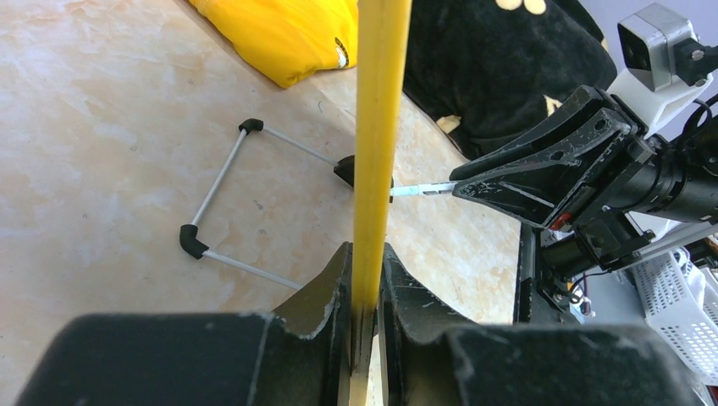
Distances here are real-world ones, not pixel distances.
Measured point to point, point column 212, row 208 and point column 574, row 47 are 62.4 cm apart.
Of point column 212, row 208 and point column 283, row 117, nearest the camera position is point column 212, row 208.
Relative to the camera, point column 301, row 90 sits at a depth of 44.0 cm.
Looking through the camera, point column 267, row 22 is about 42.0 cm away.
Of point column 190, row 80 and point column 574, row 47, nearest the camera position is point column 190, row 80.
